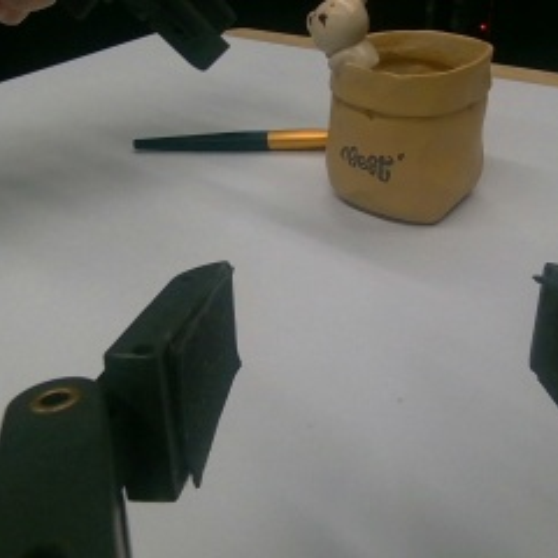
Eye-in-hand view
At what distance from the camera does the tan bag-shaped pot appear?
22.2 centimeters
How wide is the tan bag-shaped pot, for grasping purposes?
7.4 centimeters
